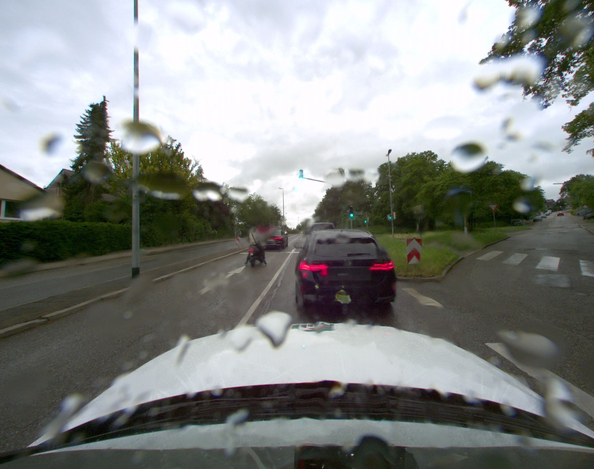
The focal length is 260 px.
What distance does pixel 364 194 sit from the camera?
5760cm

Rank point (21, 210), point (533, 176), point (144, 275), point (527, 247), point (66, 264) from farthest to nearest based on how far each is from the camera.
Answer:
point (533, 176) → point (21, 210) → point (66, 264) → point (527, 247) → point (144, 275)

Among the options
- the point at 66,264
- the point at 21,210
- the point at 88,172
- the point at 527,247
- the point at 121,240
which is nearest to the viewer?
the point at 527,247

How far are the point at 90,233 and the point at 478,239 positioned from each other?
80.7 feet

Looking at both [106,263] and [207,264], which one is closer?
[207,264]

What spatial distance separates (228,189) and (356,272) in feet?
231

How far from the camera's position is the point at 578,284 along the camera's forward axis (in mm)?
5758

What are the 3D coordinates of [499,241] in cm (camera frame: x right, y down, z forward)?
(1384, 47, 1692)

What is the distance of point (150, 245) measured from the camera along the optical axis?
2430 centimetres

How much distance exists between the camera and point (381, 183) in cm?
5000

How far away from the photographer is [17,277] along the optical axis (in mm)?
11163

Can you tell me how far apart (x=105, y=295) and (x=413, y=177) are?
4265 centimetres

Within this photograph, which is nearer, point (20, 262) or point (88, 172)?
point (20, 262)

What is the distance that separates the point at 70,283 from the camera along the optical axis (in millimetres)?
8776

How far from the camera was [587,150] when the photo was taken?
35155mm

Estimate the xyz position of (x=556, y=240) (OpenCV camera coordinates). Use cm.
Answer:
(1700, 37, 1603)

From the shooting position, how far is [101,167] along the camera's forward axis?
26480 millimetres

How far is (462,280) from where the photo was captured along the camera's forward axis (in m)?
6.76

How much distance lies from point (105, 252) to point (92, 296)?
51.1 feet

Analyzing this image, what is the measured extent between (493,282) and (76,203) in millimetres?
32344

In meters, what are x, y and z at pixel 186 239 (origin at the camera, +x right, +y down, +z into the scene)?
(-13.06, 0.57, 31.46)

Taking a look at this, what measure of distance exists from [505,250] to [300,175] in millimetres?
13269

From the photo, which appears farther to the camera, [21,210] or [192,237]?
[192,237]
